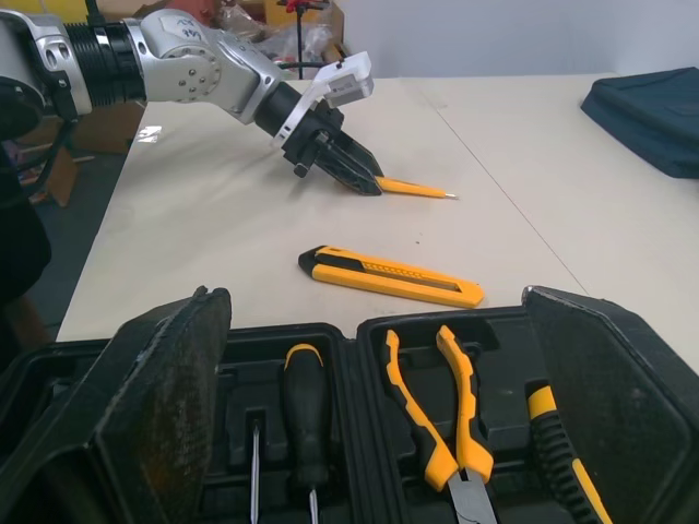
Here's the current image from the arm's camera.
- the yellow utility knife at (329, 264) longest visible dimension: 14.1 cm.
